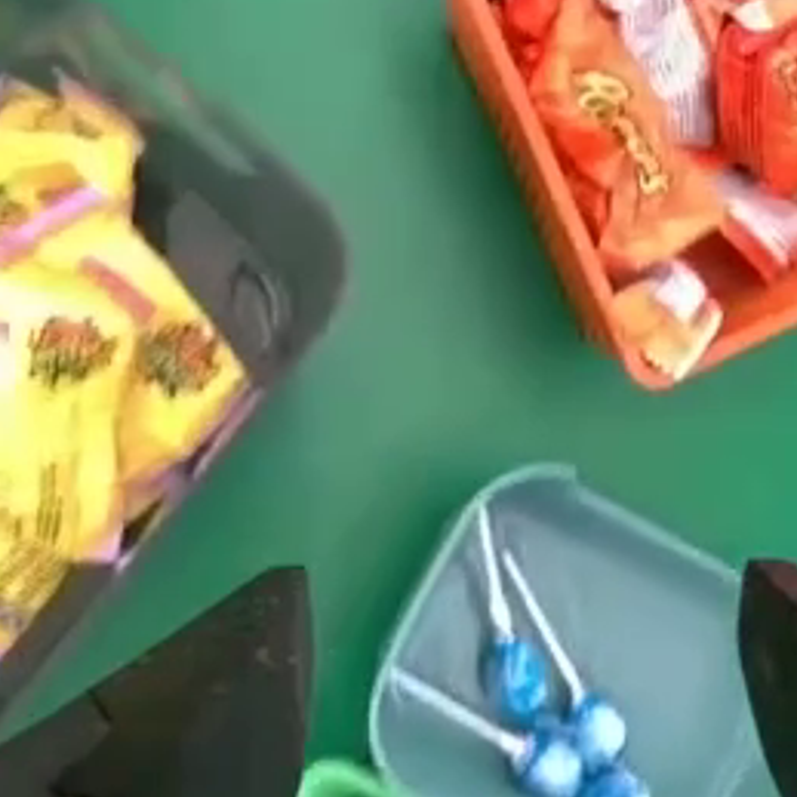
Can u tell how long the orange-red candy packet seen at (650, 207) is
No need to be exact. about 8cm
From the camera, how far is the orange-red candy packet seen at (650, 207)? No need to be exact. about 30cm
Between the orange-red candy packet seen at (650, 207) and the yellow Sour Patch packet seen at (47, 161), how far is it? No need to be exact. about 17cm
